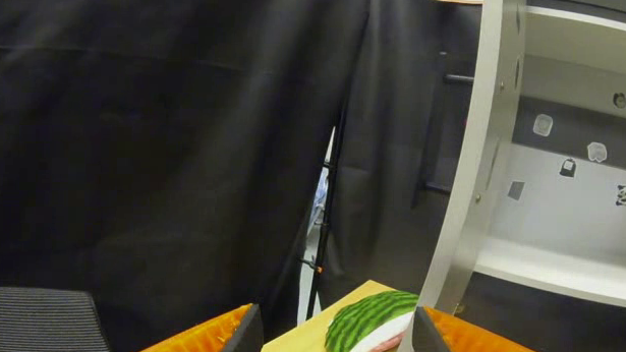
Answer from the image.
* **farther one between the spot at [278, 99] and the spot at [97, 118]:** The spot at [278, 99]
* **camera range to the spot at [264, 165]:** 24.4 inches
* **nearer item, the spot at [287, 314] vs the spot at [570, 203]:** The spot at [570, 203]
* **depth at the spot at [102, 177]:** 16.1 inches
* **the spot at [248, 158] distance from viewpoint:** 23.0 inches
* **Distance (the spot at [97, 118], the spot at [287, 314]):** 28.0 inches
